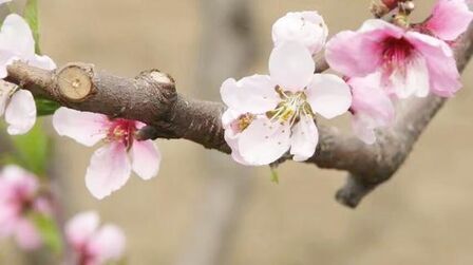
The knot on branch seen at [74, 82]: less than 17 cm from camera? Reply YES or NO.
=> NO
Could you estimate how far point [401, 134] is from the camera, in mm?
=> Approximately 569 mm
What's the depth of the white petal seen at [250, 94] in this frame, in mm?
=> Approximately 452 mm
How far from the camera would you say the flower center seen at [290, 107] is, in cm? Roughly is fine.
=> Approximately 46 cm
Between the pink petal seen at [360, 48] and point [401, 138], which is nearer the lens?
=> The pink petal seen at [360, 48]
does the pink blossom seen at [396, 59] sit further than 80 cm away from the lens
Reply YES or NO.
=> NO
